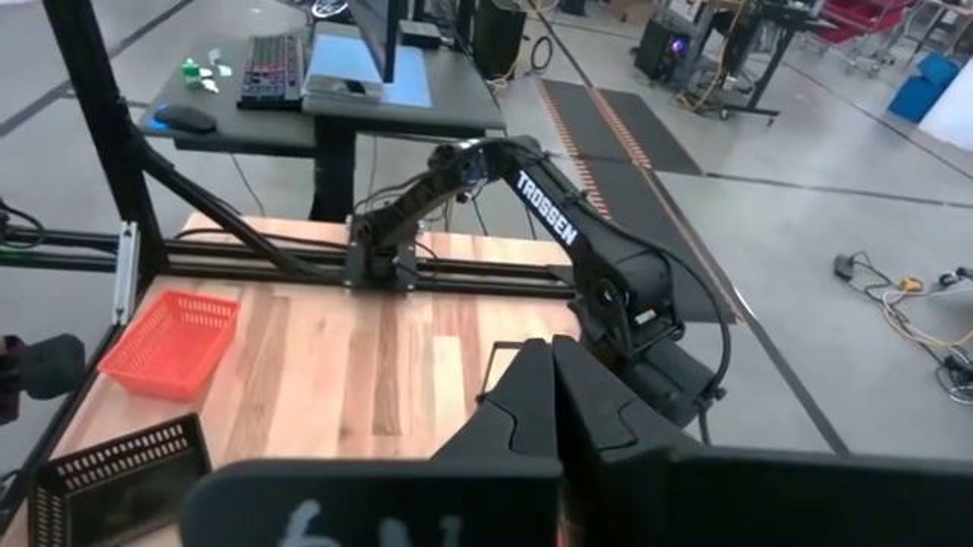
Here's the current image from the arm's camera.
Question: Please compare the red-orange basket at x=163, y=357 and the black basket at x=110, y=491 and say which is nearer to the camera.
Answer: the black basket

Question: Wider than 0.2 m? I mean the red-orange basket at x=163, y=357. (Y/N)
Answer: N

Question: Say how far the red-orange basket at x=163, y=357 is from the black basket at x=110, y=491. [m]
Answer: 0.191 m

